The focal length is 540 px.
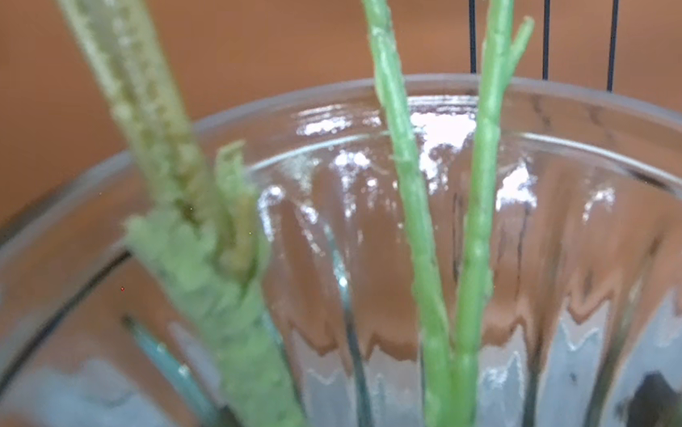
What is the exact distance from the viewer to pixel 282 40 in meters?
0.262

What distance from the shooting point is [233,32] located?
0.861 feet

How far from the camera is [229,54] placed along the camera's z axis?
268mm

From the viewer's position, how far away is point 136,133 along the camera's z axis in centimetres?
5.0

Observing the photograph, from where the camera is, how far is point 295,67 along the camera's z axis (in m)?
0.269

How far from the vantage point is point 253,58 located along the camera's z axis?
26.8 cm

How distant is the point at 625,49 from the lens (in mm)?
248

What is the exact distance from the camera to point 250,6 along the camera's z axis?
0.255 m

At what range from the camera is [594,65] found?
0.253 meters
